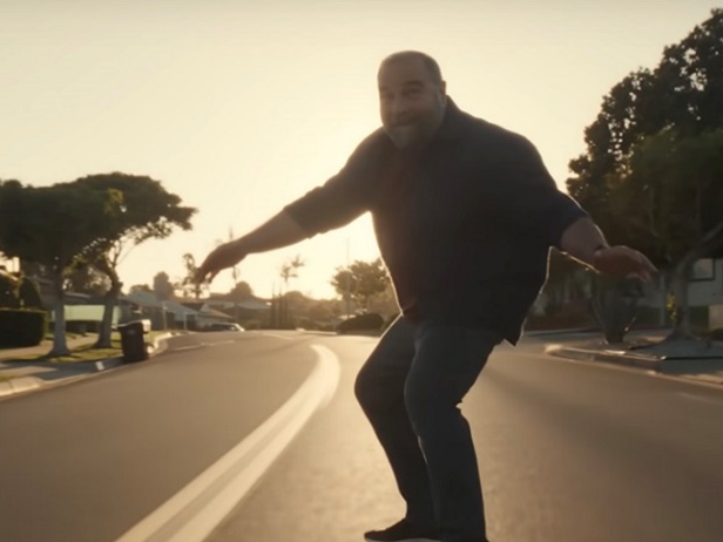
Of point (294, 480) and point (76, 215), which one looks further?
point (76, 215)

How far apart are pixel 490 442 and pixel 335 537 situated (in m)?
4.50

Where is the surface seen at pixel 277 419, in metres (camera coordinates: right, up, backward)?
(-0.86, -1.51, -13.05)

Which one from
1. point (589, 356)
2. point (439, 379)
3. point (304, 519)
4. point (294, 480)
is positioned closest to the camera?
point (439, 379)

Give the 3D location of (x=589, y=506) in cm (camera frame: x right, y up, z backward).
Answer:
(129, -133, -725)

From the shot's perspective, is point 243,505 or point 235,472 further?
point 235,472

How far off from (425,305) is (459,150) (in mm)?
551

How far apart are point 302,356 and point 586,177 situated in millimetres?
21034

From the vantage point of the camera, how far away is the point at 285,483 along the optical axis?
26.8ft

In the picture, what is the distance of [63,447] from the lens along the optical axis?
10.6 m

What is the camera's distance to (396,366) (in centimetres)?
481

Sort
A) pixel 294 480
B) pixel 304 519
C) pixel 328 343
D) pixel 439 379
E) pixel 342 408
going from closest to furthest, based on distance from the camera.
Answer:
pixel 439 379, pixel 304 519, pixel 294 480, pixel 342 408, pixel 328 343

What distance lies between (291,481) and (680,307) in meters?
22.1

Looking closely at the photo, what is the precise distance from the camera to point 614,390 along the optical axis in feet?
59.0

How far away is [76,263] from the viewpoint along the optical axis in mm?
36428

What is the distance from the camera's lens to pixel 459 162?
4.42 metres

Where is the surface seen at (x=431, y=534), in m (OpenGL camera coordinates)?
(0.27, -1.02, -4.96)

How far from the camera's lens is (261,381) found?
66.5 feet

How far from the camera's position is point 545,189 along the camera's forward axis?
4.32 meters

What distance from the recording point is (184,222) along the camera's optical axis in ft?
138

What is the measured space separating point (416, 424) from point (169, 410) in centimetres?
1050

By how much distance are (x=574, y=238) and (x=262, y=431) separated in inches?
314

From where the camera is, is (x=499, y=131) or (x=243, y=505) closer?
(x=499, y=131)
